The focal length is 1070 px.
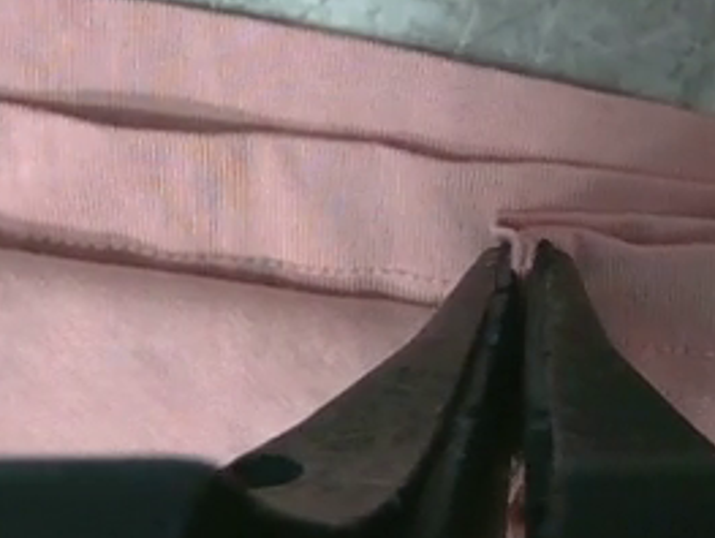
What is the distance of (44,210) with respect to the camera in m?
0.157

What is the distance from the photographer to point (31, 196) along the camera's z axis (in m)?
0.156

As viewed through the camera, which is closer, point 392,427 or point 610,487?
point 610,487

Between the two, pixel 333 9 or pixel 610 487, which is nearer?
pixel 610 487

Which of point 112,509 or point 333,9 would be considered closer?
point 112,509

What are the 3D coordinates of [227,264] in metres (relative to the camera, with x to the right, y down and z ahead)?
(-0.018, -0.001, 0.158)

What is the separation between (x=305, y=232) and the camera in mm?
154

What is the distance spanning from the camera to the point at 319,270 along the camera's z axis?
0.513 ft

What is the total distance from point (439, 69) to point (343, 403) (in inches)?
2.36

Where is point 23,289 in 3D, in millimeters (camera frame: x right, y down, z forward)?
(-45, 2, 161)

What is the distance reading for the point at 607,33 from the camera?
0.136 metres

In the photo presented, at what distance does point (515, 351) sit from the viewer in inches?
4.32

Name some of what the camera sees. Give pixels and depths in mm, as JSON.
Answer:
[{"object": "folded hem", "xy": [569, 226], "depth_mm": 147}]

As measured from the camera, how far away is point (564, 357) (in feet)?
0.333

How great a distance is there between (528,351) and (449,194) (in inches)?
1.76

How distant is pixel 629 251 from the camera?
5.74 inches

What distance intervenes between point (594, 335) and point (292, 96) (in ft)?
0.190

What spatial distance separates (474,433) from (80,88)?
84 mm
